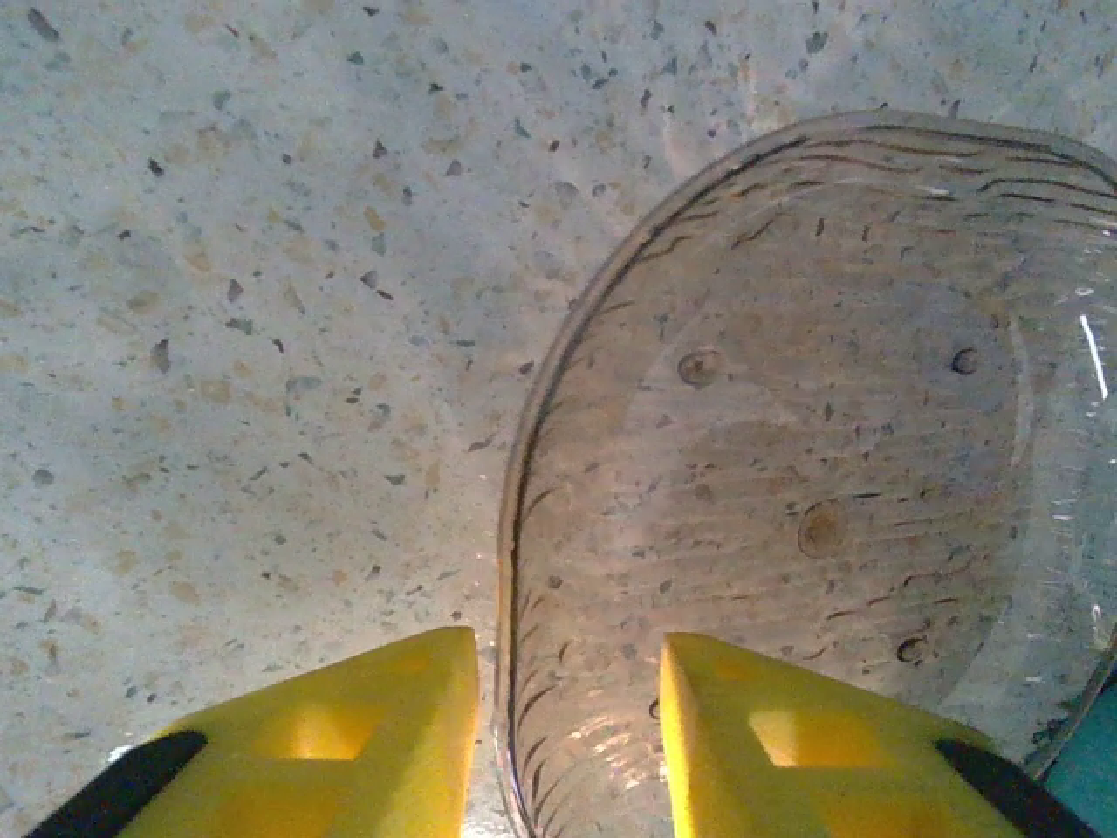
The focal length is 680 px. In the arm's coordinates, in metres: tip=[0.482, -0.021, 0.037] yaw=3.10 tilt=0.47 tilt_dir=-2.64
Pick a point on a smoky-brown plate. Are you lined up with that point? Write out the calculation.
Smoky-brown plate: pixel (821, 491)
Where the gripper would land: (513, 591)
Error right in the picture ≈ 0.063 m
Error up in the picture ≈ 0.010 m
Picture right, in the arm's axes = (cos(yaw), sin(yaw)) = (cos(3.10), sin(3.10)) = (-0.999, 0.042)
Picture up, in the arm's axes = (-sin(yaw), cos(yaw)) = (-0.042, -0.999)
Move = error right × picture right + error up × picture up = 0.063 × (-0.999, 0.042) + 0.010 × (-0.042, -0.999) = (-0.063, -0.007) m
Goal = tip + move = (0.482, -0.021) + (-0.063, -0.007) = (0.419, -0.028) m
Length of the move = √((-0.063)² + (-0.007)²) = 0.063 m
Lined up (within 0.02 m)? 0.063 ≥ 0.02, so no
